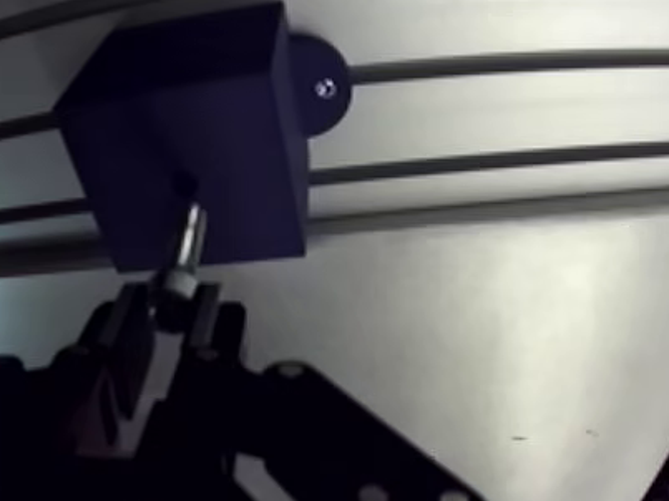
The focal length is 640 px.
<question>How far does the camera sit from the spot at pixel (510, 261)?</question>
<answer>0.319m</answer>
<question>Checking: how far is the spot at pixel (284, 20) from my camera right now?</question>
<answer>0.229m</answer>
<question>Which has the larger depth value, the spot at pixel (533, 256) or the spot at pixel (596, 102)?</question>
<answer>the spot at pixel (533, 256)</answer>
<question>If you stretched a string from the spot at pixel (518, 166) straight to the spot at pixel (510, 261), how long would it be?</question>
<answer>0.052m</answer>
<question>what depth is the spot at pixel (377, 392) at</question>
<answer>0.387m</answer>
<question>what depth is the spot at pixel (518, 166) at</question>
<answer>0.293m</answer>
